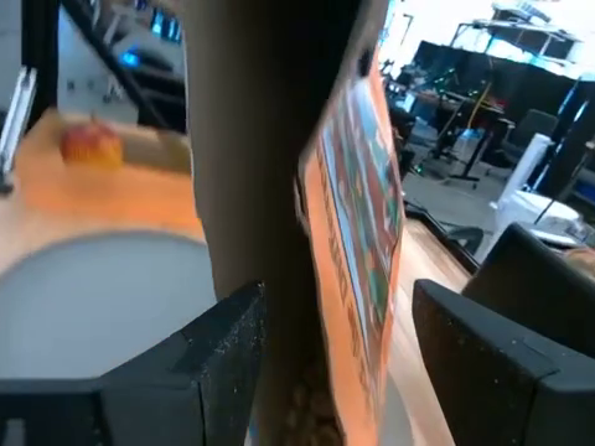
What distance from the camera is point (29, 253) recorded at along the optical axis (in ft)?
1.281

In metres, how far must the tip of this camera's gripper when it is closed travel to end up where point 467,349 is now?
0.038

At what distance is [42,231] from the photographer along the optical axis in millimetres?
446

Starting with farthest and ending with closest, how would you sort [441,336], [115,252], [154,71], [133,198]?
[154,71] > [133,198] > [115,252] > [441,336]

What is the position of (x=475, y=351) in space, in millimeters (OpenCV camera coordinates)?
(33, 24, 74)

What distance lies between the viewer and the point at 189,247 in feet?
1.602

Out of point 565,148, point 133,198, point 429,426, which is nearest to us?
point 429,426

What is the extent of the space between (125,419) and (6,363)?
1.045 feet

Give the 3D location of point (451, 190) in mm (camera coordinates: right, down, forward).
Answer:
(1601, -340, 4148)

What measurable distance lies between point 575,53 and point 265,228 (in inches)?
218.31

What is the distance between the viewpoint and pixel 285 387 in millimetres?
118

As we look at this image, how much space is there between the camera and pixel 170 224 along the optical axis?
54.4cm

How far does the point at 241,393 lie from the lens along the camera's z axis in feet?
0.265

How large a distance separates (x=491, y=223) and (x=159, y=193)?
11.936 ft

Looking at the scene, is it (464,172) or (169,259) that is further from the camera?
(464,172)

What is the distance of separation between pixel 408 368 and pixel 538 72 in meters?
4.915

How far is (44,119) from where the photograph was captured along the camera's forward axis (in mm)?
536

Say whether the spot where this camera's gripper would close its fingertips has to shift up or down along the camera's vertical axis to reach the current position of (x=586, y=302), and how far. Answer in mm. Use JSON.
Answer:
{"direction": "down", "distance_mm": 59}

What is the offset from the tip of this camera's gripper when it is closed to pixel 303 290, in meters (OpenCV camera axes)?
(-0.011, -0.001, 0.001)

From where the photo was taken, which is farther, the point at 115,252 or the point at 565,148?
the point at 565,148

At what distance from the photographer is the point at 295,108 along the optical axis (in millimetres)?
94

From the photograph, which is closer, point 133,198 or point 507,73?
point 133,198

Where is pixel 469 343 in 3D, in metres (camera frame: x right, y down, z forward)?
(0.033, 0.023, 0.077)

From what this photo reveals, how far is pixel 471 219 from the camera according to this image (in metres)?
3.521

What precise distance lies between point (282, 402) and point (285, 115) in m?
0.082

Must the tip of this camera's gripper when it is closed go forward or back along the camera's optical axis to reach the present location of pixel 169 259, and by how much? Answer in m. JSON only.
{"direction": "forward", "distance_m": 0.347}

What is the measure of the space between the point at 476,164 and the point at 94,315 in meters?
4.981
